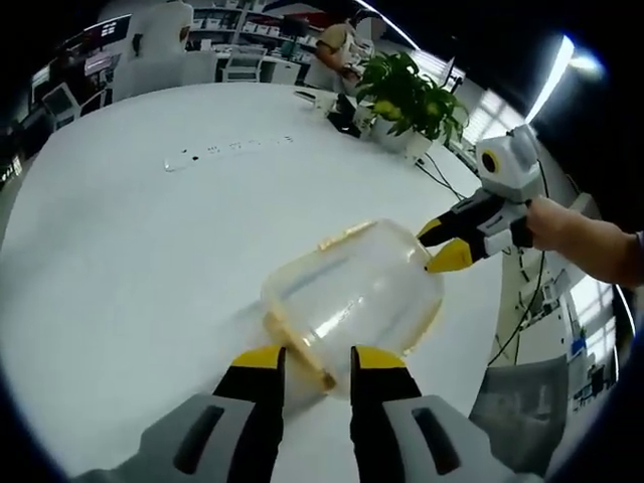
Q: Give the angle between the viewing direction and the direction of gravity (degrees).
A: 44
